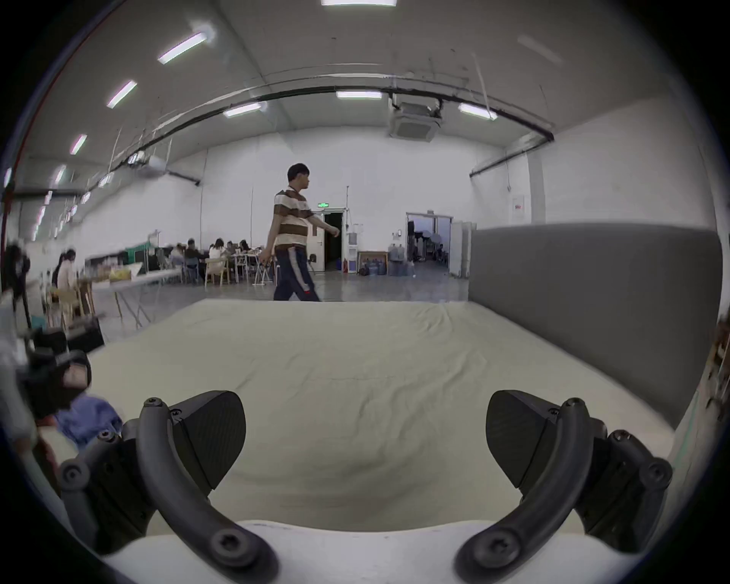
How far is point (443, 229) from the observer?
7902 mm

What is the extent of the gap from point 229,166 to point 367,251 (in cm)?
641.6

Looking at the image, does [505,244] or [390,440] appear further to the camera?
[505,244]

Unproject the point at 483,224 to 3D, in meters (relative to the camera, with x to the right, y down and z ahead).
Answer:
(4.486, -2.589, 7.167)

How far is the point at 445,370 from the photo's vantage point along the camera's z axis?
59.2 cm

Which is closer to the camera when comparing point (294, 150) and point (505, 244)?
point (505, 244)

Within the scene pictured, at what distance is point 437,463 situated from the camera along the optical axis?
0.286 meters

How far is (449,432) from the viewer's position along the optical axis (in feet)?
1.176

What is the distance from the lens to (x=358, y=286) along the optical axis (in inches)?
201.55

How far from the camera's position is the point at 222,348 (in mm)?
677

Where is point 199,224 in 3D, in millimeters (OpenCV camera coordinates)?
(-6617, -2708, 6765)

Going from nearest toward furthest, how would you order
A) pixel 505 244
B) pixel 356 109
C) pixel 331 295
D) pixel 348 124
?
1. pixel 505 244
2. pixel 331 295
3. pixel 356 109
4. pixel 348 124

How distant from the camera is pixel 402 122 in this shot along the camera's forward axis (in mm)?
3211

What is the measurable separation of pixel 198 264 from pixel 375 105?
6929mm

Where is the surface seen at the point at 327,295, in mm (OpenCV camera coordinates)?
(-720, 55, 4146)

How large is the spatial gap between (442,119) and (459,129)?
4273 millimetres

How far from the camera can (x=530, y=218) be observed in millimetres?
5843

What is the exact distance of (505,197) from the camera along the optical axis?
6930 mm

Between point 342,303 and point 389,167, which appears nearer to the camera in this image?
point 342,303

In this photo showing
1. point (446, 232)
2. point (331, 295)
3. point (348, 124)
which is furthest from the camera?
point (446, 232)

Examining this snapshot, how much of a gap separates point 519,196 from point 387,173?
507.2cm

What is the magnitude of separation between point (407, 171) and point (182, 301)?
758.8 centimetres

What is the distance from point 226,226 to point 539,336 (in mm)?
9006
